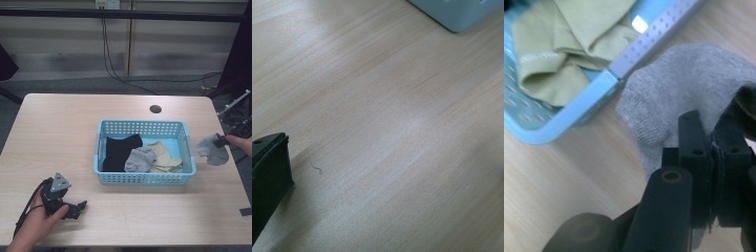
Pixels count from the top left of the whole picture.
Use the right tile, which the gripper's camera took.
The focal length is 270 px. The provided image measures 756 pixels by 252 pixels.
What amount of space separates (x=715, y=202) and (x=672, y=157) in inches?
0.79

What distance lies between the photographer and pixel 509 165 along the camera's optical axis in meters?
0.266

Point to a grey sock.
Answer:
[696, 89]

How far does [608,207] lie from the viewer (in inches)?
9.77

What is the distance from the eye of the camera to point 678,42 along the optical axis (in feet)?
0.783

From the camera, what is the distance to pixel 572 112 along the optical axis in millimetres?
167

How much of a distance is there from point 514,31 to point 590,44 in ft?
0.240

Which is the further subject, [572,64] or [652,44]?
[572,64]

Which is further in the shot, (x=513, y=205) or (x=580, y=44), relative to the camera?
(x=513, y=205)

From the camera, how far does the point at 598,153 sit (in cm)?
25.1

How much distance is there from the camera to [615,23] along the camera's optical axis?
229 mm

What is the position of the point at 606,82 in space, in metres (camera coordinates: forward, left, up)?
(0.163, 0.013, 0.026)

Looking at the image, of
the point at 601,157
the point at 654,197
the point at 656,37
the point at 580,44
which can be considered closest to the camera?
the point at 654,197

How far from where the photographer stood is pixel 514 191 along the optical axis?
0.265m

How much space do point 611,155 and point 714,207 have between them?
0.172m

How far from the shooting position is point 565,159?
256 mm

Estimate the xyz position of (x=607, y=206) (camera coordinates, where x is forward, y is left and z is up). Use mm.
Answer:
(249, 18, -71)

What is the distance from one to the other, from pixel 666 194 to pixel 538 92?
0.590ft
